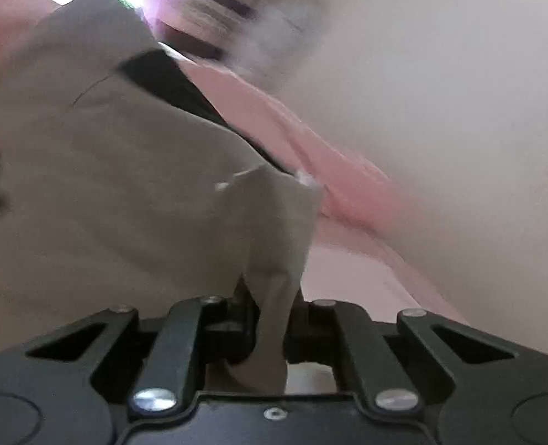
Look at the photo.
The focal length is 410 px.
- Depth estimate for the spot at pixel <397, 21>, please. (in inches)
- 70 in
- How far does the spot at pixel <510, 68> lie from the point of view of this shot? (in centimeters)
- 134 cm
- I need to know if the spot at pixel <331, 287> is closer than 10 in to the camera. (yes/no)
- No
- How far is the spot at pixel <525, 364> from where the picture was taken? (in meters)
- 0.06 m
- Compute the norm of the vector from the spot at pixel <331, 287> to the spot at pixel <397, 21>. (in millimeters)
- 1702 mm
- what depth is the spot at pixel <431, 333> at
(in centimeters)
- 8 cm
